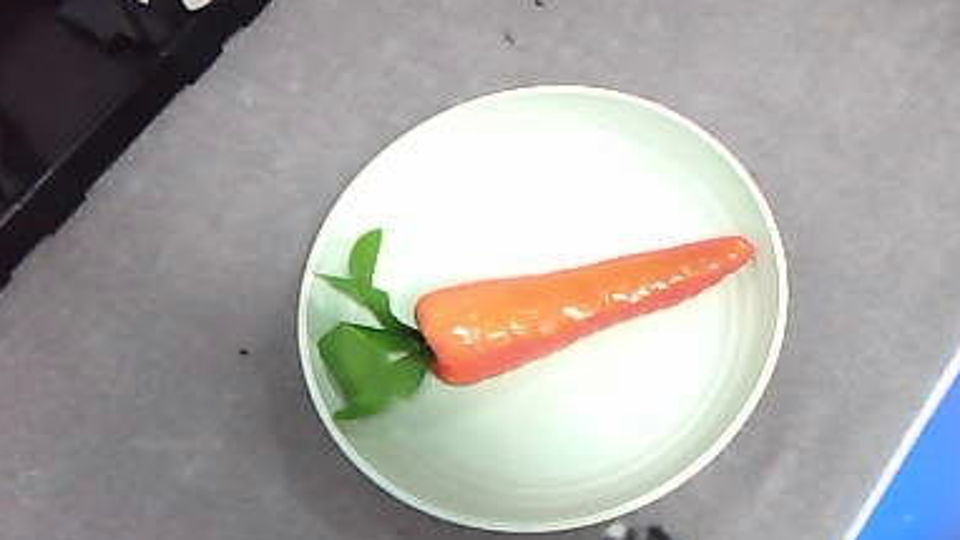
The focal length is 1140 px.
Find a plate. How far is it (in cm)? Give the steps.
Location: (536, 177)
Edges: (300, 308), (785, 308)
Size in the image = 785 - 300 = 485 px
Actual size ≈ 19.9 cm
Depth = focal length × actual size / size in the image = 1140 × 19.9 / 485 = 46.8 cm
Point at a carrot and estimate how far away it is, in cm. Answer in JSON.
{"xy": [486, 327], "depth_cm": 45.1}
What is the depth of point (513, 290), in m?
0.463
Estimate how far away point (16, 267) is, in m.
0.521
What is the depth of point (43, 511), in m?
0.472
